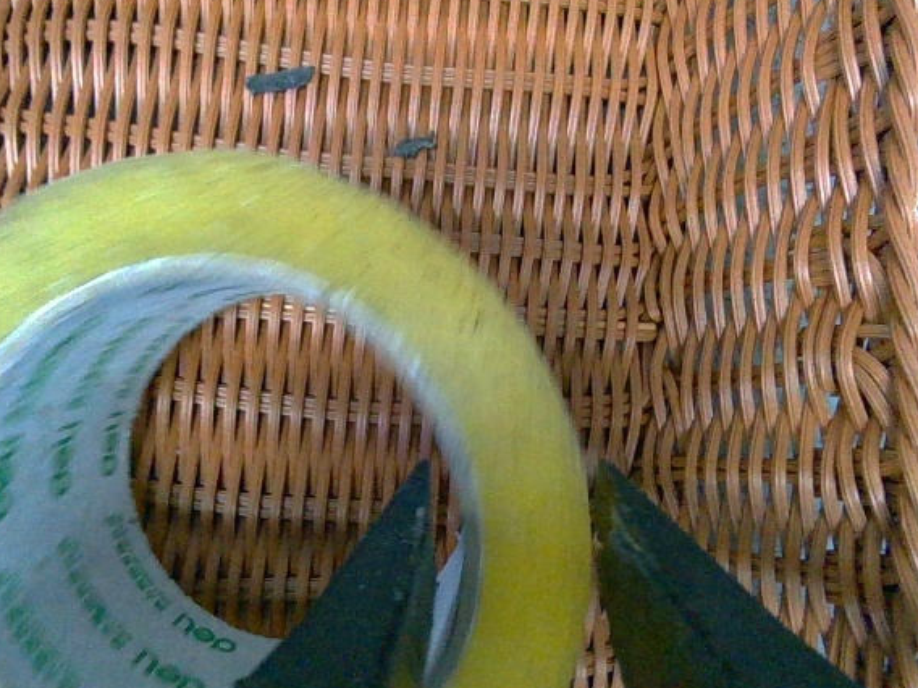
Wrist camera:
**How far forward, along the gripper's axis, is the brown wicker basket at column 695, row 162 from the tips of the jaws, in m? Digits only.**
0.082

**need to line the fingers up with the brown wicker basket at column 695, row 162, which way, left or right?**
right

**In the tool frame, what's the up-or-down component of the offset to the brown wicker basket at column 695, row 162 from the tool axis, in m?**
0.027 up

